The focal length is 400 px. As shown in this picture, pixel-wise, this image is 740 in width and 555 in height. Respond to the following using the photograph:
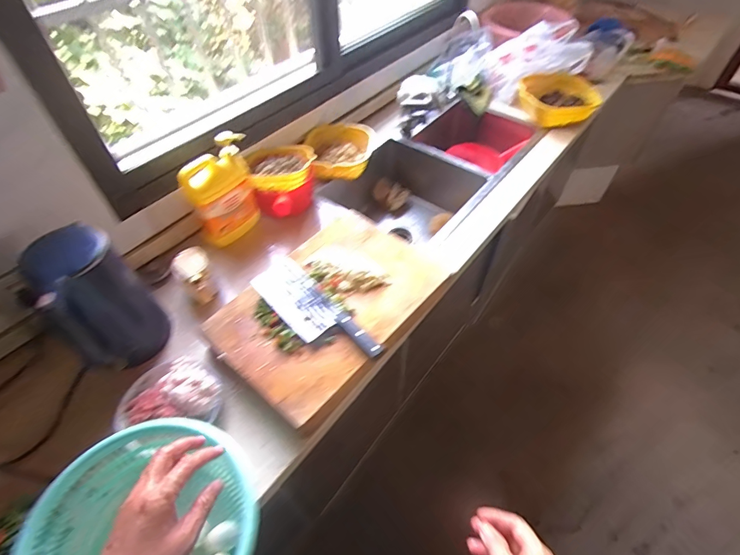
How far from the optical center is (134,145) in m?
1.01

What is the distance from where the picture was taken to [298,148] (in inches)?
40.66

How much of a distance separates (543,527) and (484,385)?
478 mm

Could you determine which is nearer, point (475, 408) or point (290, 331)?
point (290, 331)

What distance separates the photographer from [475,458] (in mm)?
1438

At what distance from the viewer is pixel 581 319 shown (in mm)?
1680

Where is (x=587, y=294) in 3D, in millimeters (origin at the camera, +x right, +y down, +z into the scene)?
(966, 77, 1789)

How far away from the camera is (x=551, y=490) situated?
4.524 feet

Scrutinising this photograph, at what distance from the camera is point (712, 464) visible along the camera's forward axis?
52.57 inches

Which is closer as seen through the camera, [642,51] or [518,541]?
[518,541]

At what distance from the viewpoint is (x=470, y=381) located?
1.52 m

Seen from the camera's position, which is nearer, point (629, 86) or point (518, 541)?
point (518, 541)

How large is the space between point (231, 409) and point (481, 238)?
2.266ft

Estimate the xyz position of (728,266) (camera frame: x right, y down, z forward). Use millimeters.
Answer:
(1633, -48, 1836)

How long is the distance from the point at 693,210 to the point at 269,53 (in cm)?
219.7

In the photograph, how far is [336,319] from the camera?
2.515ft

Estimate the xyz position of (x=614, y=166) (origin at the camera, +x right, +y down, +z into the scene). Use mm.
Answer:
(1132, -512, 1868)

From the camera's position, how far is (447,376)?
152.1 centimetres

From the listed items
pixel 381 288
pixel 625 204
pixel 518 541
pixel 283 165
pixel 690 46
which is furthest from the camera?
pixel 625 204

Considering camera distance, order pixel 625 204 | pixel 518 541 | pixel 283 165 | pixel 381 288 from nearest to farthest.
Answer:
pixel 518 541 → pixel 381 288 → pixel 283 165 → pixel 625 204

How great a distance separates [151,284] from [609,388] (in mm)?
1546

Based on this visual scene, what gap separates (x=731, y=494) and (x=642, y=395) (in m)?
0.35

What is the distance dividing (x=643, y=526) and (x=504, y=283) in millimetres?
933
